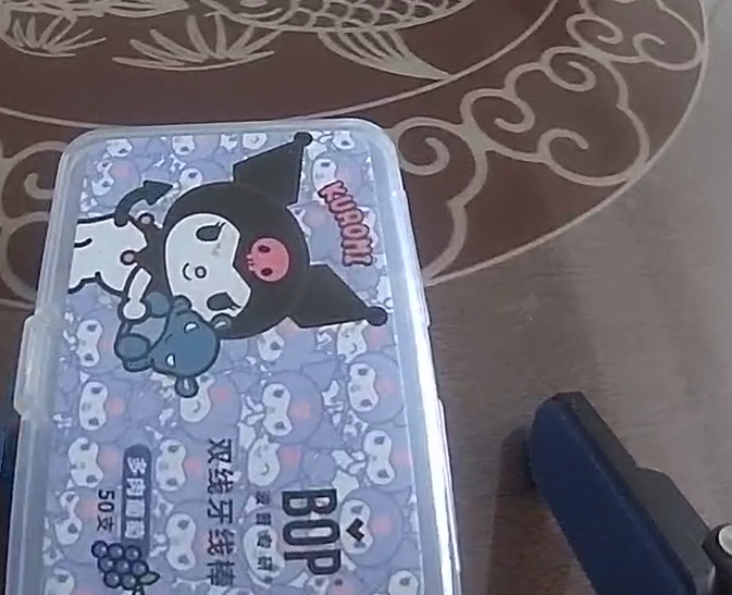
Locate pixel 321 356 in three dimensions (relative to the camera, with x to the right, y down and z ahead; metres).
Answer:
(-0.006, 0.008, 0.095)

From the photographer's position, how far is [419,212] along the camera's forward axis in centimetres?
15.2

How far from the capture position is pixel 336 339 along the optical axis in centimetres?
9.7

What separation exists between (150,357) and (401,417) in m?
0.036

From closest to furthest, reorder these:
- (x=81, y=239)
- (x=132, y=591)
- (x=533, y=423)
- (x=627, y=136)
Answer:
(x=132, y=591)
(x=81, y=239)
(x=533, y=423)
(x=627, y=136)

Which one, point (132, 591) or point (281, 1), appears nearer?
point (132, 591)

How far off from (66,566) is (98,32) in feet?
0.497

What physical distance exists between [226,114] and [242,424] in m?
0.096

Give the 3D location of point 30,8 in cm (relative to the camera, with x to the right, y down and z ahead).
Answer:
(-10.2, -8.8, 17.4)

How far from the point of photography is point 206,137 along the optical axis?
11.2 centimetres

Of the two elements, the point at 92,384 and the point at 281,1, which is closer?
the point at 92,384

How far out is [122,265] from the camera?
0.098 metres

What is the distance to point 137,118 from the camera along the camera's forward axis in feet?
0.514

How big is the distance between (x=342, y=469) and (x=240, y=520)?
0.59 inches

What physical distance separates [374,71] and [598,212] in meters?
0.070

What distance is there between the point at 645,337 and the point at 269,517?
3.82 inches

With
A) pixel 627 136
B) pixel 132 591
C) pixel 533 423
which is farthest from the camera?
pixel 627 136

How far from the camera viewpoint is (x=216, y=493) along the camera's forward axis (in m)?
0.084

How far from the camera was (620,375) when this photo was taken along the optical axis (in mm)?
137

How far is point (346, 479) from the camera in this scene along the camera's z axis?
0.287 feet

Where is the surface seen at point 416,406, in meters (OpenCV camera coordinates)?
(0.007, 0.015, 0.094)

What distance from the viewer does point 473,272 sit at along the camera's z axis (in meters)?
0.145
